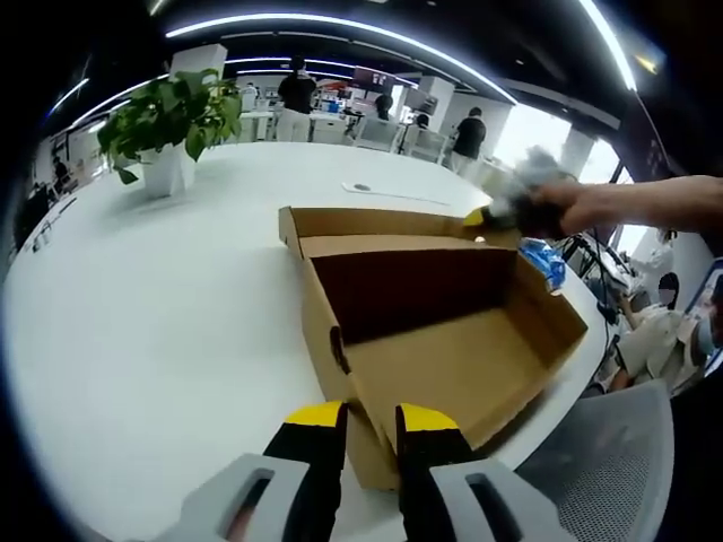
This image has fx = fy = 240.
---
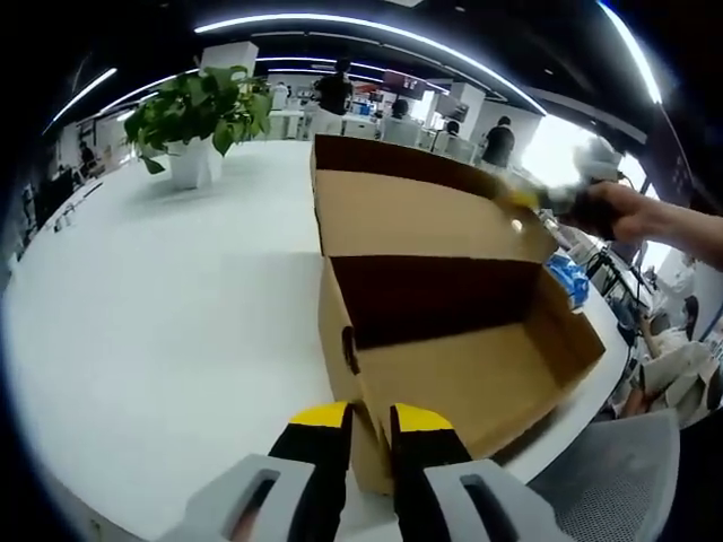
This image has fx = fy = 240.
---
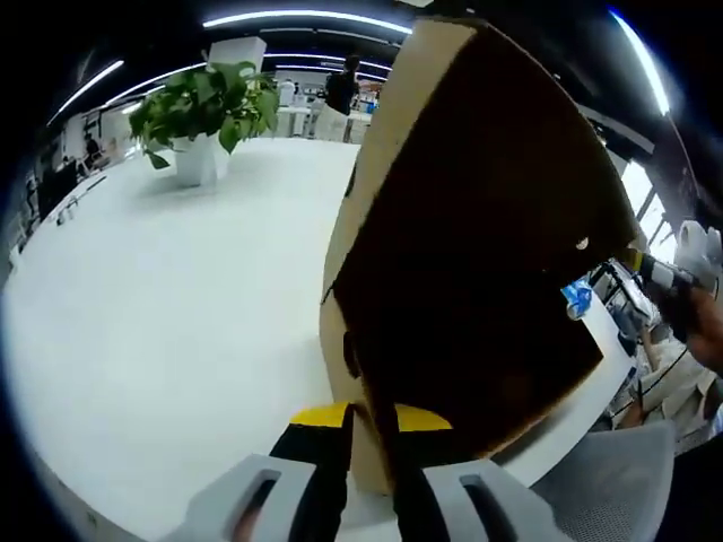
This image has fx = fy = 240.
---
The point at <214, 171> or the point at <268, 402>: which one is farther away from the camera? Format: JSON {"result": "point at <214, 171>"}
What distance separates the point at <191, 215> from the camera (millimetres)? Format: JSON {"result_mm": 311}
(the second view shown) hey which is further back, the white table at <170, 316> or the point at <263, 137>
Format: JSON {"result": "point at <263, 137>"}
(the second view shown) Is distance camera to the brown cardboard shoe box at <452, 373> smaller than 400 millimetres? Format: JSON {"result": true}
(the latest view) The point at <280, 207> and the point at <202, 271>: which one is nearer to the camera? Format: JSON {"result": "point at <202, 271>"}
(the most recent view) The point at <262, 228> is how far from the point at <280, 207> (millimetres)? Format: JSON {"result_mm": 78}
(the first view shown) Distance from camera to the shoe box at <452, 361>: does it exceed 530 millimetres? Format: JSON {"result": false}
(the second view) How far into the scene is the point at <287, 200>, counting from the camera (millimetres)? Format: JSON {"result_mm": 403}
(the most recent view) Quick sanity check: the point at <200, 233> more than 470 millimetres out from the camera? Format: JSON {"result": false}
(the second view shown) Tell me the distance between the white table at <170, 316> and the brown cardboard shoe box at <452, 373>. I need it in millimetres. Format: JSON {"result_mm": 294}
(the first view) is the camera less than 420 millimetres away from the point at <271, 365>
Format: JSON {"result": true}
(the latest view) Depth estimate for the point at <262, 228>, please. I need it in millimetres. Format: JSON {"result_mm": 323}
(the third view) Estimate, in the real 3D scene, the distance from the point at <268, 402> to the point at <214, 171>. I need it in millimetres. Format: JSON {"result_mm": 507}
